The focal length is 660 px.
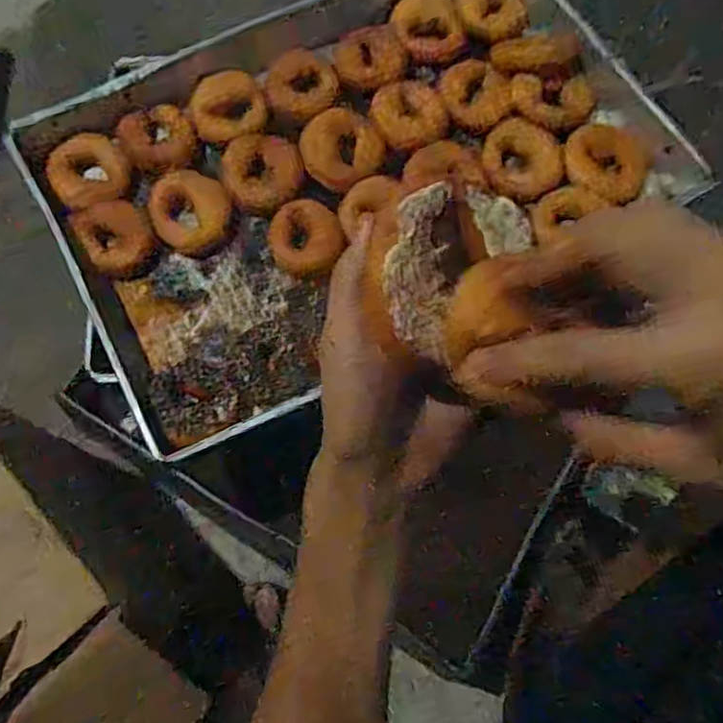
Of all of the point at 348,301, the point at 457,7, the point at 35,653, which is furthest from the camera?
the point at 457,7

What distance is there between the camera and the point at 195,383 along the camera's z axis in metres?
0.61

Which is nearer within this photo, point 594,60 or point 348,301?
point 348,301

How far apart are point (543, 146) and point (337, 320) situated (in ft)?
1.62

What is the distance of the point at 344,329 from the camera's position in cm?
29.5

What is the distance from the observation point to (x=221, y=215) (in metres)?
0.68

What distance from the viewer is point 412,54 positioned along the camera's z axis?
74.6 cm

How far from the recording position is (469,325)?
279 millimetres

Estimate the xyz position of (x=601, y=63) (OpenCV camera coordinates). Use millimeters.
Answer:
(251, -312, 710)

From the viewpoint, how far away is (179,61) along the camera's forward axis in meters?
0.70

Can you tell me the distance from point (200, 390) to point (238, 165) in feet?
0.83

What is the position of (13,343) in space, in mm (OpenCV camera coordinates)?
(-397, -21, 725)

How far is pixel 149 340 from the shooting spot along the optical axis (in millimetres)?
639

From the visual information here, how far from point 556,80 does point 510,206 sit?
501 mm

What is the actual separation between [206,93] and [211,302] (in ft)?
0.78

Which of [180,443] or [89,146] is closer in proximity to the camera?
[180,443]

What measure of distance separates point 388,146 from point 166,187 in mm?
240

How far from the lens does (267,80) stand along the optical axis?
711 millimetres

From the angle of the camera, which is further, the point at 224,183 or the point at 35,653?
the point at 224,183

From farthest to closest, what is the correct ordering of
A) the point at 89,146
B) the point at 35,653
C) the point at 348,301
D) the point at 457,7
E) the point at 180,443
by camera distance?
the point at 457,7
the point at 89,146
the point at 180,443
the point at 35,653
the point at 348,301

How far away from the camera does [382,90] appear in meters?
0.71

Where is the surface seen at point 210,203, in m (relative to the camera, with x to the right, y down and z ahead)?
(-0.159, -0.167, 0.684)
